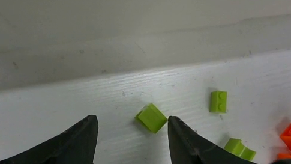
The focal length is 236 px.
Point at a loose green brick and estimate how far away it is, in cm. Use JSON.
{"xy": [151, 118], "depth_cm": 14.9}
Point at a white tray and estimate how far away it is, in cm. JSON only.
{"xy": [132, 2], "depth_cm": 10.9}
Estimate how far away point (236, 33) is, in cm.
18.4
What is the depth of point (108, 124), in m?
0.158
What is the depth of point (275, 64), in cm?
18.7
